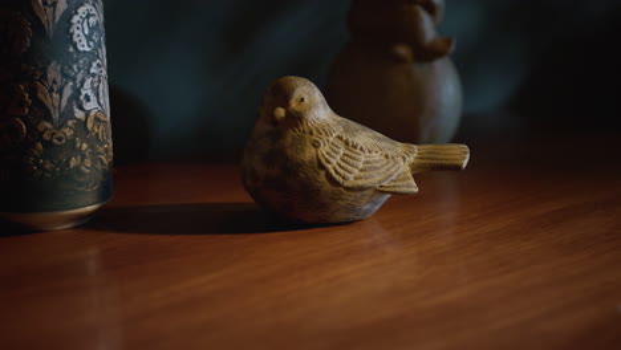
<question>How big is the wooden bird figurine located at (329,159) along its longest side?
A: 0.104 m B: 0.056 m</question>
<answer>A</answer>
